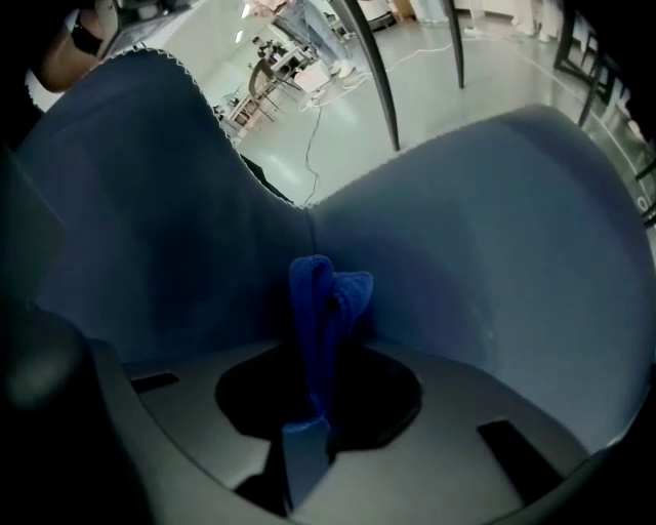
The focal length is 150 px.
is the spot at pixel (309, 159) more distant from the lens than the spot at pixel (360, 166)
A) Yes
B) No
A
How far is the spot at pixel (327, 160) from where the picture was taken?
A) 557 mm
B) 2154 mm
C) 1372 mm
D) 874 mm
D
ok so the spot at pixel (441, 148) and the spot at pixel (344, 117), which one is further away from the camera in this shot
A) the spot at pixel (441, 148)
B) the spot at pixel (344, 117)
B
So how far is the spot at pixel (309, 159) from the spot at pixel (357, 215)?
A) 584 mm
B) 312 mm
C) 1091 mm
C
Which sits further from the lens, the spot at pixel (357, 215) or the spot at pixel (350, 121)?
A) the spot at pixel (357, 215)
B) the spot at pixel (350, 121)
B
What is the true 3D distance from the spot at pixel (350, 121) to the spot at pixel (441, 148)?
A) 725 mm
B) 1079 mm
B
